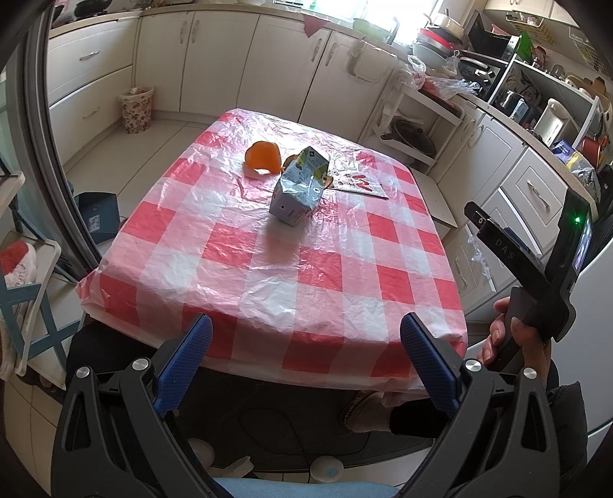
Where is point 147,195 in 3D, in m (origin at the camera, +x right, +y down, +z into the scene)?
(-0.213, -0.073, 0.262)

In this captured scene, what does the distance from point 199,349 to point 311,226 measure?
9.81 inches

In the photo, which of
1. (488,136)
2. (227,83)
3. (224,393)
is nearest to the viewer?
(224,393)

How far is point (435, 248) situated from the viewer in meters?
0.392

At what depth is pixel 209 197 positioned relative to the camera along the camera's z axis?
11.74 inches

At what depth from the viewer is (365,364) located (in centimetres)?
24.6

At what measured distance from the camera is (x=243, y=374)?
0.231m

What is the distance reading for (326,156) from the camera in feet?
1.542

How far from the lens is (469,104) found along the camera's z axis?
799 millimetres

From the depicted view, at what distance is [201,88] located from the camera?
39.99 inches

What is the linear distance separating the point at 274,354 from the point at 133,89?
155.3 centimetres

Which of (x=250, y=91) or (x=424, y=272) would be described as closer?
(x=424, y=272)

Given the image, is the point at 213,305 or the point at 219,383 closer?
the point at 213,305

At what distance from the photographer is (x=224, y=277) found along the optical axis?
234 millimetres

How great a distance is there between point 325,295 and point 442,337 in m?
0.176

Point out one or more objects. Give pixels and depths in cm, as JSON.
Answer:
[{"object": "table", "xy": [268, 268], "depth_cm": 26.0}, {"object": "crumpled carton", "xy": [301, 186], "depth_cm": 30.8}, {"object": "orange peel", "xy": [263, 160], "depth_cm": 36.7}]

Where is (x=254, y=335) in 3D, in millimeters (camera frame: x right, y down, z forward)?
(-49, 84, 218)

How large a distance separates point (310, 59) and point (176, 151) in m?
0.828
